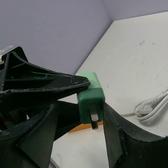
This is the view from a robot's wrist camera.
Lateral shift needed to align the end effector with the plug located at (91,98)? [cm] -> It's 1.2 centimeters right.
